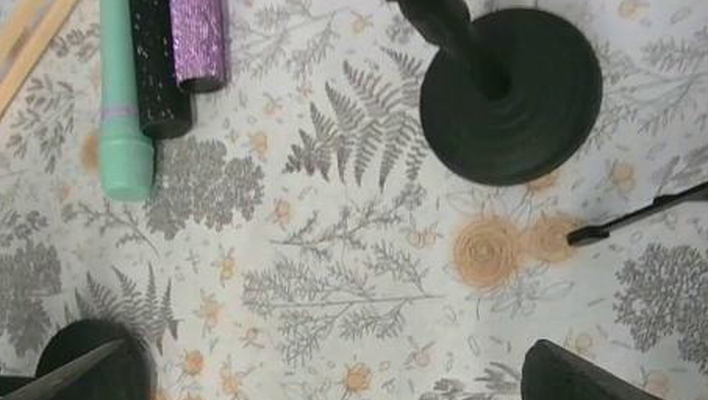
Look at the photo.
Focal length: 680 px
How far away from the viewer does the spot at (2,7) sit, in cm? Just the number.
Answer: 71.0
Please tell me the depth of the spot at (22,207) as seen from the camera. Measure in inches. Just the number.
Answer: 24.9
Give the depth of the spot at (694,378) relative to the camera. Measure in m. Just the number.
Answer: 0.348
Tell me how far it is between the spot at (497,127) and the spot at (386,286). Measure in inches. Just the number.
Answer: 4.8
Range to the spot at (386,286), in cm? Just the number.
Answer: 44.1
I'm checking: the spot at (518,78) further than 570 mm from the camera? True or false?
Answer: false
